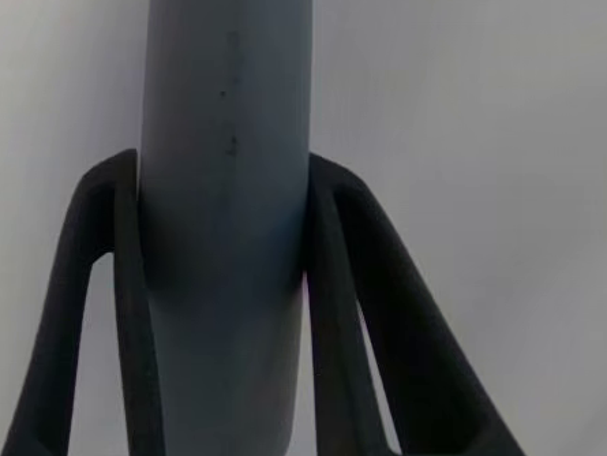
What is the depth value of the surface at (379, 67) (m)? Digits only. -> 0.157
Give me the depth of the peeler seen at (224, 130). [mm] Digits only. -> 104
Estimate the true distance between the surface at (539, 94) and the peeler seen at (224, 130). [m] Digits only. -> 0.079
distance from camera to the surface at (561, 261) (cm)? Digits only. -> 18.1
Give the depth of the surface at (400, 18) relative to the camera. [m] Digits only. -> 0.154
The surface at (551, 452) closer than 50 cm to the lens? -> yes
